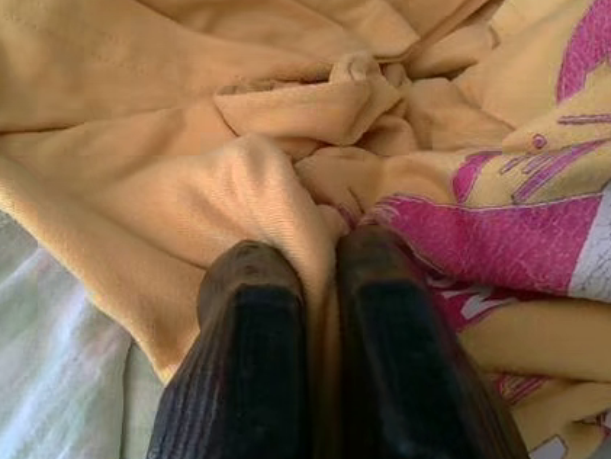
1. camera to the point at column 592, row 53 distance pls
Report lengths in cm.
12.0
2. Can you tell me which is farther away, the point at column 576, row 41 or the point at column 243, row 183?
point at column 576, row 41
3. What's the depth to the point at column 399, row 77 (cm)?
16.9
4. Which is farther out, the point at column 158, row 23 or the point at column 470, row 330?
point at column 158, row 23
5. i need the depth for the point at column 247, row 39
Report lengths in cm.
16.1
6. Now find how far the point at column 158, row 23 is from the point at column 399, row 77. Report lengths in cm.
6.9
